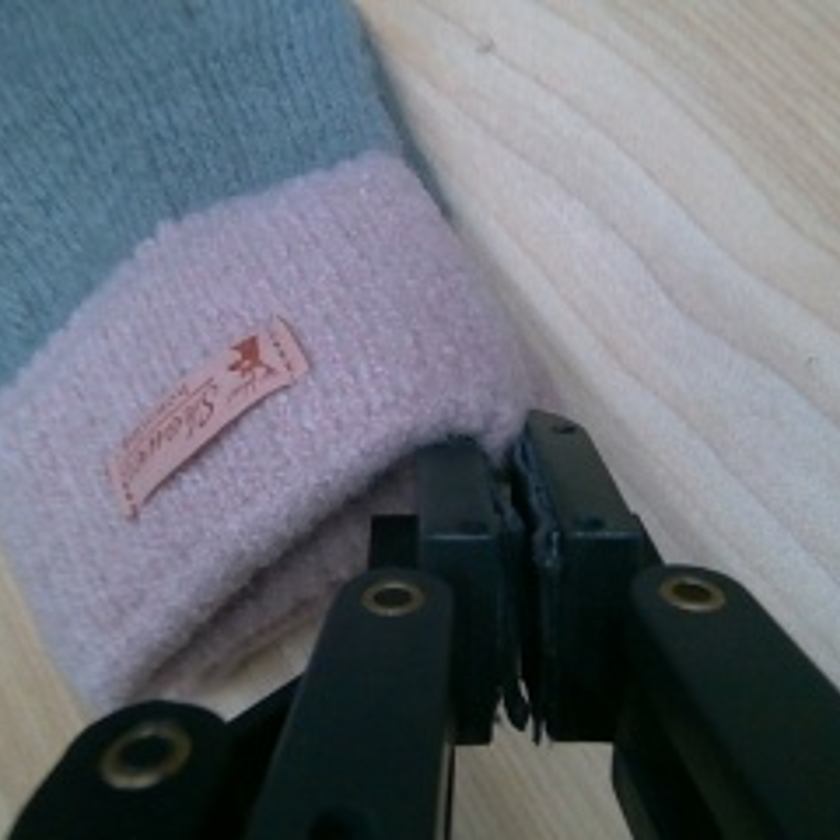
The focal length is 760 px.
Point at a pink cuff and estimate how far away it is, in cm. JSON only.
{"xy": [166, 589], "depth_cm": 9.5}
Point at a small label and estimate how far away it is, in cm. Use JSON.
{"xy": [264, 362], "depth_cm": 10.2}
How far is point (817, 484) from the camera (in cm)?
12.8
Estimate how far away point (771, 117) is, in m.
0.148
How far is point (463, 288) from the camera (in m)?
0.108
